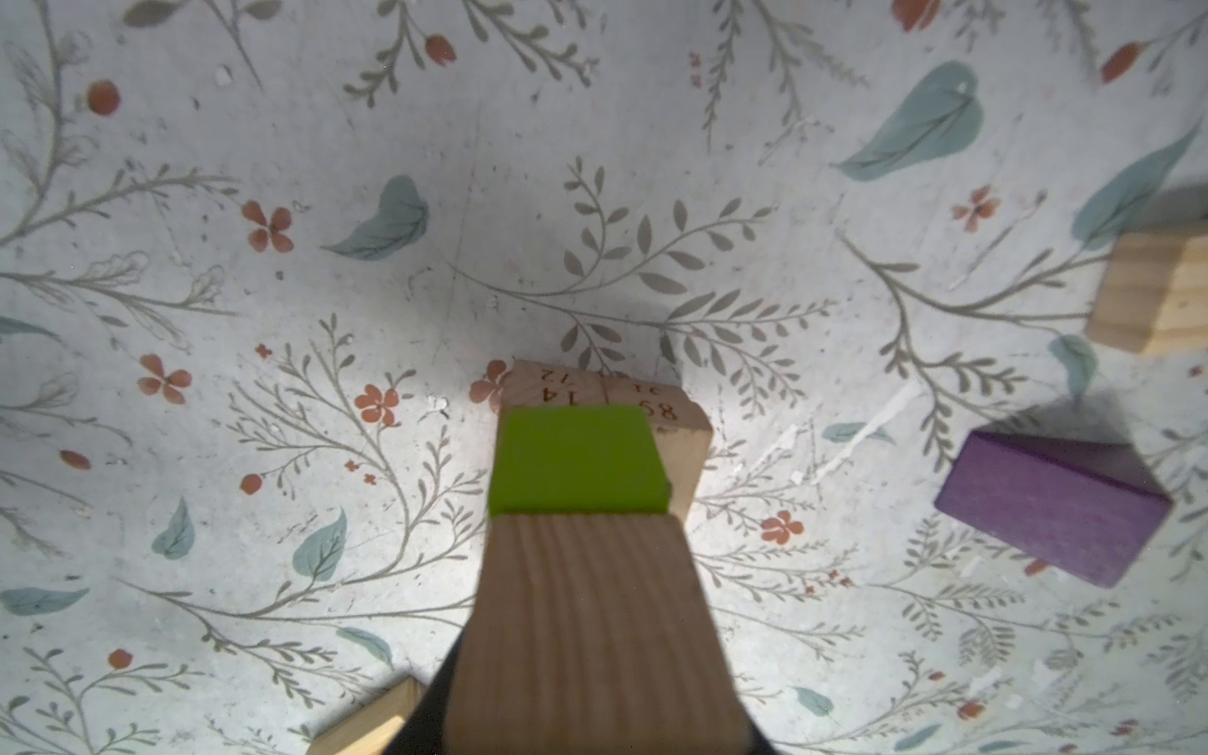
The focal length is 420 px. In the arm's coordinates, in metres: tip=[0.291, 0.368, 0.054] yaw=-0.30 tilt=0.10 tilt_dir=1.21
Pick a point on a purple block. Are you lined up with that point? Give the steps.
Purple block: pixel (1071, 499)
Spot straight below the gripper: (576, 483)
Error right in the picture ≈ 0.142 m
Error up in the picture ≈ 0.004 m
Picture right, in the arm's axes = (cos(yaw), sin(yaw)) = (cos(-0.30), sin(-0.30)) = (0.955, -0.296)
Picture up, in the arm's axes = (-sin(yaw), cos(yaw)) = (0.296, 0.955)
Move = error right · picture right + error up · picture up = 0.142 · (0.955, -0.296) + 0.004 · (0.296, 0.955) = (0.137, -0.038) m
Goal = tip + move = (0.291, 0.368) + (0.137, -0.038) = (0.428, 0.330) m
Length of the move = √(0.137² + (-0.038)²) = 0.142 m
Lined up (within 0.02 m)? 0.142 ≥ 0.02, so no
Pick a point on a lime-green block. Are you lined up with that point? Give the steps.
Lime-green block: pixel (576, 457)
Spot straight below the gripper: (576, 483)
Error right in the picture ≈ 0.000 m
Error up in the picture ≈ 0.037 m
Picture right, in the arm's axes = (cos(yaw), sin(yaw)) = (cos(-0.30), sin(-0.30)) = (0.955, -0.296)
Picture up, in the arm's axes = (-sin(yaw), cos(yaw)) = (0.296, 0.955)
Move = error right · picture right + error up · picture up = 0.000 · (0.955, -0.296) + 0.037 · (0.296, 0.955) = (0.011, 0.035) m
Goal = tip + move = (0.291, 0.368) + (0.011, 0.035) = (0.302, 0.403) m
Length of the move = √(0.011² + 0.035²) = 0.037 m
Lined up (within 0.02 m)? 0.037 ≥ 0.02, so no
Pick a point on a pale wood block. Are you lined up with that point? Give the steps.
Pale wood block: pixel (375, 721)
Spot straight below the gripper: (576, 483)
Error right in the picture ≈ -0.076 m
Error up in the picture ≈ -0.094 m
Picture right, in the arm's axes = (cos(yaw), sin(yaw)) = (cos(-0.30), sin(-0.30)) = (0.955, -0.296)
Picture up, in the arm's axes = (-sin(yaw), cos(yaw)) = (0.296, 0.955)
Move = error right · picture right + error up · picture up = -0.076 · (0.955, -0.296) + (-0.094) · (0.296, 0.955) = (-0.100, -0.067) m
Goal = tip + move = (0.291, 0.368) + (-0.100, -0.067) = (0.191, 0.301) m
Length of the move = √((-0.100)² + (-0.067)²) = 0.120 m
Lined up (within 0.02 m)? 0.120 ≥ 0.02, so no
